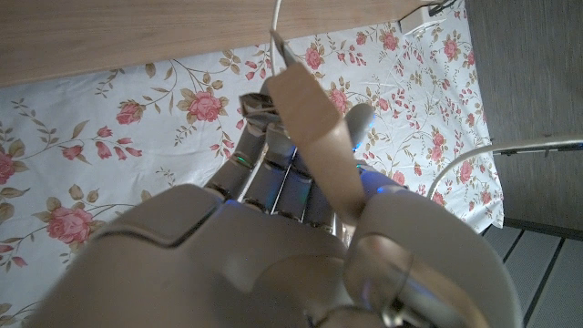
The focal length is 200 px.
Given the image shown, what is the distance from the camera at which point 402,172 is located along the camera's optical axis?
66.1cm

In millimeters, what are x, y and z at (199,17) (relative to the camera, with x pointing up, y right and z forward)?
(203, -138, 291)

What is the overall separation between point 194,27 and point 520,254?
2.299 meters

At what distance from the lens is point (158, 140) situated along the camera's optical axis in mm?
382

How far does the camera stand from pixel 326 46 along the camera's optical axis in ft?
1.747

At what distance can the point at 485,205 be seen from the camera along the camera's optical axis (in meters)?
0.865

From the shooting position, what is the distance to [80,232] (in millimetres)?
343

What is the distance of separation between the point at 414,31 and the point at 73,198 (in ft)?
3.145

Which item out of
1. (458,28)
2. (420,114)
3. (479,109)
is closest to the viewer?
(420,114)

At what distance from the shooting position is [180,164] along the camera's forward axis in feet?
1.314

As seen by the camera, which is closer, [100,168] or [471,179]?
[100,168]

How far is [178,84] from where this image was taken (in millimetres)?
390

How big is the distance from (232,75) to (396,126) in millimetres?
506

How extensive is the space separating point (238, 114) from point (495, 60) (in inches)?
78.08

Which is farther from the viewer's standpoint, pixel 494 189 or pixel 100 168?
pixel 494 189

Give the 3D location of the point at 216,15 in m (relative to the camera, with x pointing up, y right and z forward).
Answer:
(0.213, -0.116, 0.299)

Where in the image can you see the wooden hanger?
[310,128]

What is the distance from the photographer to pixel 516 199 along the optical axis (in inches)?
65.05
